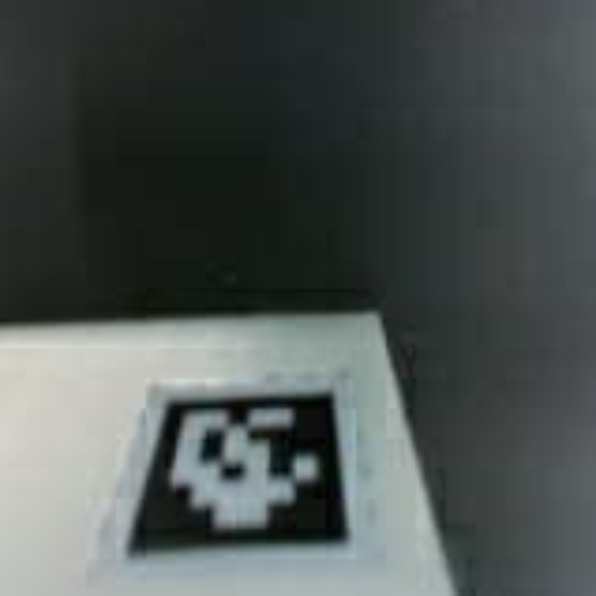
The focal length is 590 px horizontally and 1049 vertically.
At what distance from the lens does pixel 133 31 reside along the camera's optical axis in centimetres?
8.1

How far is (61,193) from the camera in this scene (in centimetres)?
8.5

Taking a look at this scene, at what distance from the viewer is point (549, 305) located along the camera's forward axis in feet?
0.29

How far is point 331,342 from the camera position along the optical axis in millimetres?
82

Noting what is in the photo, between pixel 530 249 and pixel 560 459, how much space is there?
0.065 ft

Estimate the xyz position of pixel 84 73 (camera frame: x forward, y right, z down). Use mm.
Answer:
(82, -30, -18)

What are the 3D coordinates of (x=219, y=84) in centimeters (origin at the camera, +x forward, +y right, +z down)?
(8.2, -1.1, -1.7)

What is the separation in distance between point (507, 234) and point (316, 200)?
2.8cm

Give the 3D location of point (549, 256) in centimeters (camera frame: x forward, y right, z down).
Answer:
(8.6, 3.7, -0.3)

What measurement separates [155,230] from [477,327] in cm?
4.8

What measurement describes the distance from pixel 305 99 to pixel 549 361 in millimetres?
43

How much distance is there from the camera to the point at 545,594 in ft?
0.31

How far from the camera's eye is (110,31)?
0.08m

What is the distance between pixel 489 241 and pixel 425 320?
0.01m

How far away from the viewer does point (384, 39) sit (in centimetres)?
8.1

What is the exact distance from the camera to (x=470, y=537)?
9.4 cm

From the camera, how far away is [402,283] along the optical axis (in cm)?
8.7
